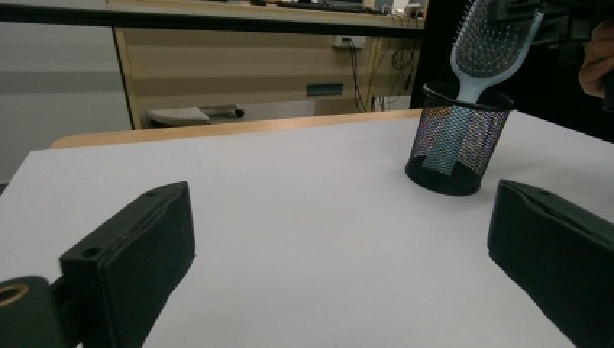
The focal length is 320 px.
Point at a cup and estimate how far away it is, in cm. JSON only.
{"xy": [459, 131], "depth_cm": 29.9}
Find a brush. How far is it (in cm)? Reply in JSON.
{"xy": [491, 44], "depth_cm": 32.2}
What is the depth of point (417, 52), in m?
1.733
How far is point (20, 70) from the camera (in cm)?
105.1
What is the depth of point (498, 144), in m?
0.468
